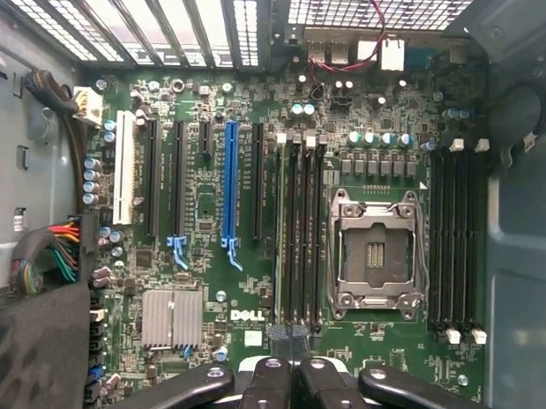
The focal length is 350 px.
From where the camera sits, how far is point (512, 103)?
256mm

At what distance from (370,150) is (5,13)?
0.255 m

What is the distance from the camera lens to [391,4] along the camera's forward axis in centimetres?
21.8

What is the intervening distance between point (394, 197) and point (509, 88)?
11.5cm

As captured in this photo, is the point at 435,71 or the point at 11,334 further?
the point at 435,71

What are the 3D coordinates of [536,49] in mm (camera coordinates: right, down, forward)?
(162, -95, 213)

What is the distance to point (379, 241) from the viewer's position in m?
0.275

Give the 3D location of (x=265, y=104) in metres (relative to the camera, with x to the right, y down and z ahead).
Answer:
(-0.006, -0.080, 0.279)

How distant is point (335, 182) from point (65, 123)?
0.687ft

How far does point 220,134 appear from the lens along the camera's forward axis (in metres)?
0.278

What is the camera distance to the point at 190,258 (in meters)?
0.274

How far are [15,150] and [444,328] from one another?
1.049 ft

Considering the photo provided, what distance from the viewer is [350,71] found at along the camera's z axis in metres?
0.277

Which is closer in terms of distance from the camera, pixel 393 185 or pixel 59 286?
pixel 59 286

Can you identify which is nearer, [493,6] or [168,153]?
[493,6]

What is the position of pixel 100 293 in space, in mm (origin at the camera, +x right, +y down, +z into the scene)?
(-136, 70, 270)

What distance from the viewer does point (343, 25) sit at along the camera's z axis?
0.243 meters

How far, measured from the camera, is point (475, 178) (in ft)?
0.915

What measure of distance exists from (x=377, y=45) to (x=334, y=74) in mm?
39

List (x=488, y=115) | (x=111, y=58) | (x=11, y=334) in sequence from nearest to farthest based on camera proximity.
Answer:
(x=11, y=334) → (x=111, y=58) → (x=488, y=115)

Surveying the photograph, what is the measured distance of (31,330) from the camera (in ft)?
0.608

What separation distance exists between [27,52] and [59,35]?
2.3cm

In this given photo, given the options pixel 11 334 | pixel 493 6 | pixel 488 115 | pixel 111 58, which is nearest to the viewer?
pixel 11 334
